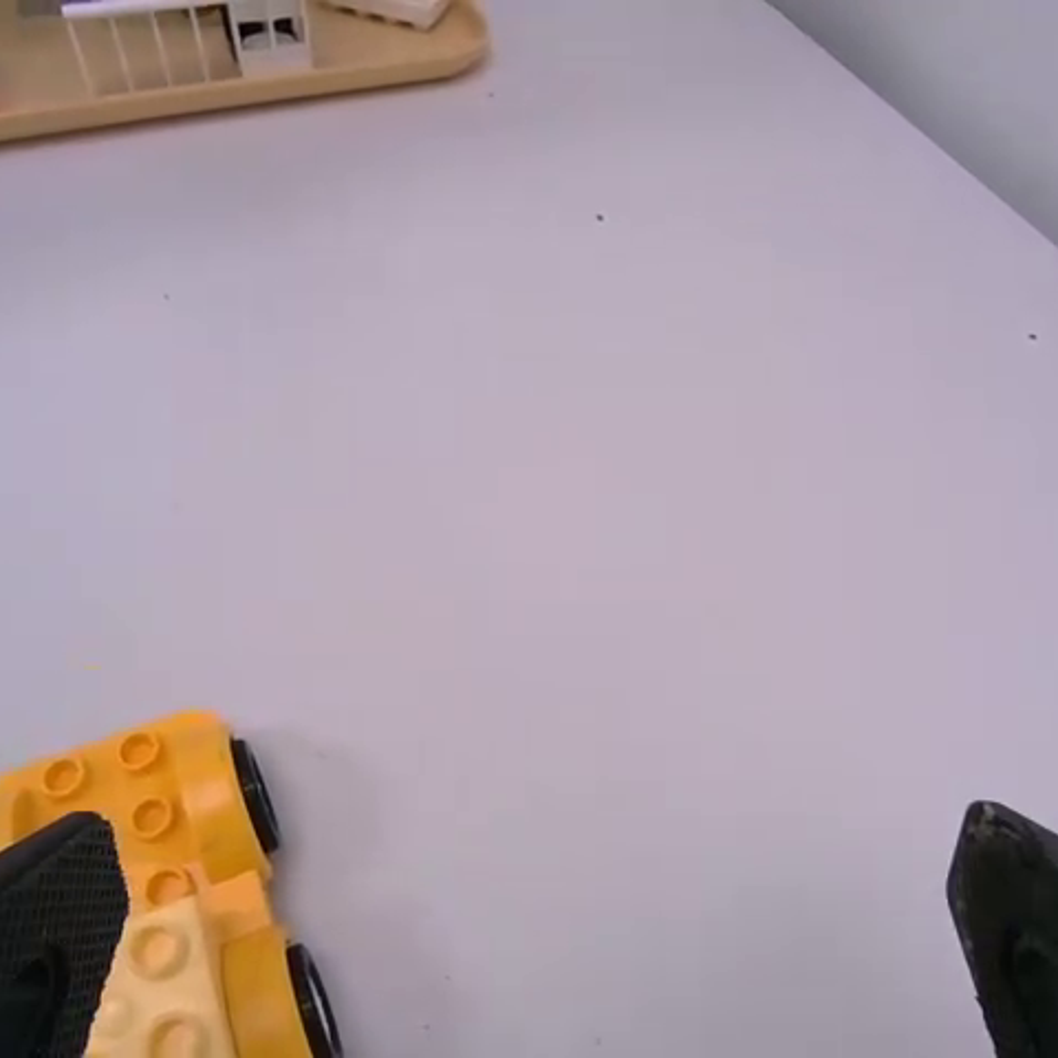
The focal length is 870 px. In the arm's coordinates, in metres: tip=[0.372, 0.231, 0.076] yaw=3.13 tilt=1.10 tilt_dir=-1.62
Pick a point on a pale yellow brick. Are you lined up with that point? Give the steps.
Pale yellow brick: at (159, 970)
Where the gripper would land if lowered straight down: (498, 1020)
Gap right in the image ≈ -0.061 m
Gap up in the image ≈ 0.001 m
Image right, in the arm's axes = (cos(yaw), sin(yaw)) = (cos(3.13), sin(3.13)) = (-1.000, 0.012)
Image up, in the arm's axes = (-sin(yaw), cos(yaw)) = (-0.012, -1.000)
Move = gap right × image right + gap up × image up = -0.061 × (-1.000, 0.012) + 0.001 × (-0.012, -1.000) = (0.061, -0.002) m
Target = tip + move = (0.372, 0.231) + (0.061, -0.002) = (0.433, 0.229) m
Length of the move = √(0.061² + (-0.002)²) = 0.061 m
Lined up (within 0.02 m)? 0.061 ≥ 0.02, so no
